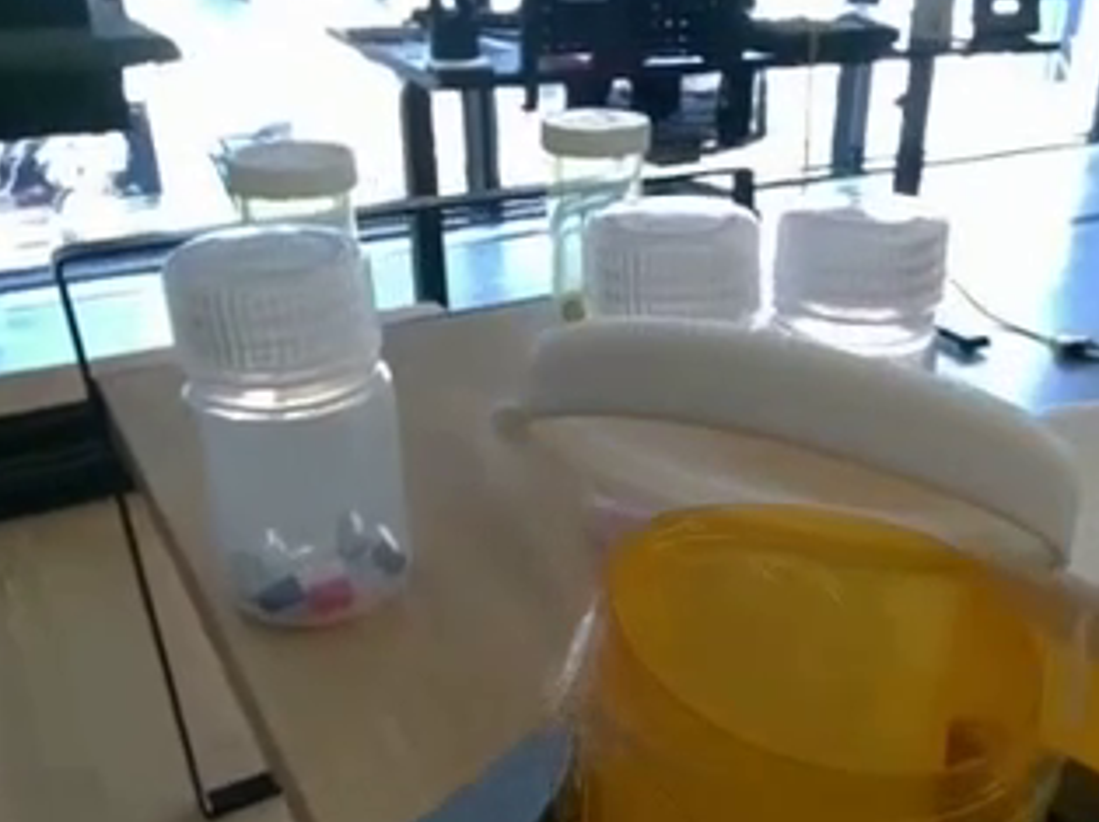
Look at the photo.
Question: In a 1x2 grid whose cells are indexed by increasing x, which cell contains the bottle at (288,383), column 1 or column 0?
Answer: column 0

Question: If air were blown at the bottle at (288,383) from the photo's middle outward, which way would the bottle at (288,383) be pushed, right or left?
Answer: left

